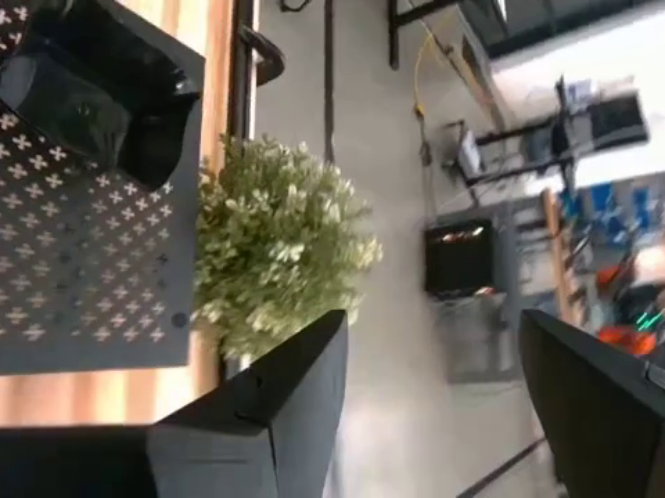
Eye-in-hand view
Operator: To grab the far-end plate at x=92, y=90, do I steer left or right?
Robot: left
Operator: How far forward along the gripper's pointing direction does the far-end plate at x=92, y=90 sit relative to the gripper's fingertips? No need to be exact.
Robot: 18 centimeters
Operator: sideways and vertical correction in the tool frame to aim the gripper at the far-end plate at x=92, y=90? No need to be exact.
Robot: 19 centimeters left and 5 centimeters up
